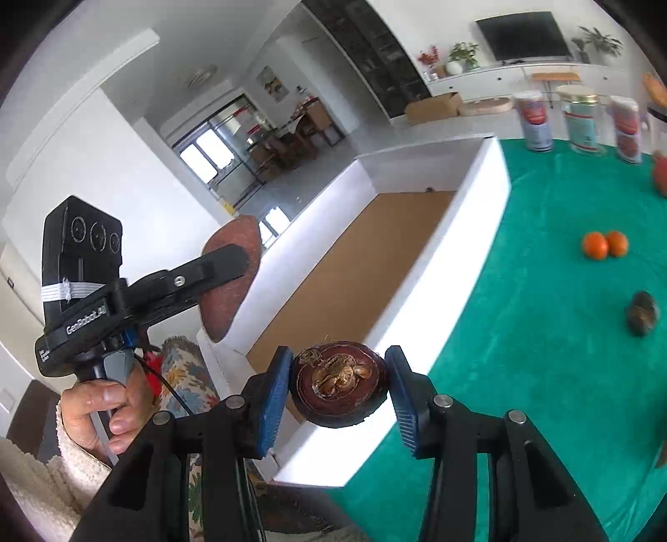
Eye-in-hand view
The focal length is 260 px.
Query: Kindly provide the distance between the spot at [507, 363] and the dark round fruit at [338, 383].
(a) 60.6 cm
(b) 109.4 cm
(c) 33.5 cm
(d) 18.6 cm
Result: d
Query: The spot at [507, 363] is further than the dark round fruit at [338, 383] by how much?
(a) 42.6 cm
(b) 9.4 cm
(c) 20.0 cm
(d) 90.6 cm
Result: b
Query: Estimate the distance from the camera to the green cloth at [542, 354].
(a) 17.2 cm
(b) 12.1 cm
Result: a
Query: Given 50 cm, is the box at [417, 300] nearer the camera than that?
(a) Yes
(b) No
Result: a
